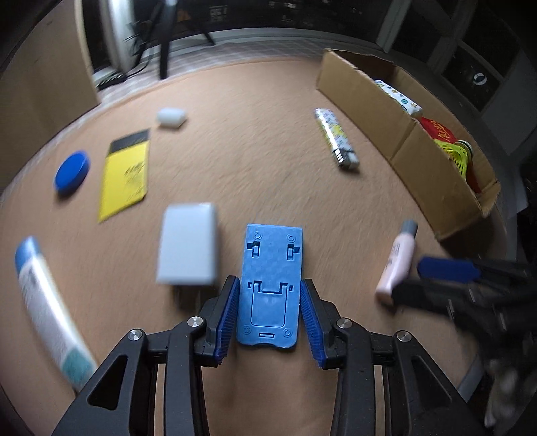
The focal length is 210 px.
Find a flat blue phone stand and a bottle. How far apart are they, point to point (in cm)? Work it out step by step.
Flat blue phone stand: pixel (272, 262), depth ≈ 12.2 cm
Bottle: pixel (398, 265), depth ≈ 13.2 cm
Difference across the image ≈ 9.5 cm
Depth difference = 13.2 - 12.2 = 1.0 cm
Total distance = √(difference across the image² + depth difference²) = √(9.5² + 1.0²) = 9.6 cm
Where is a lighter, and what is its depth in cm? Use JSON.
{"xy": [337, 143], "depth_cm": 18.8}
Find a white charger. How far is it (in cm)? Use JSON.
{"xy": [188, 243], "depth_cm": 11.6}
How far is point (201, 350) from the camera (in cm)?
6.6
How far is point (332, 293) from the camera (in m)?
0.139
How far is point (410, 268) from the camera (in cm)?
15.3
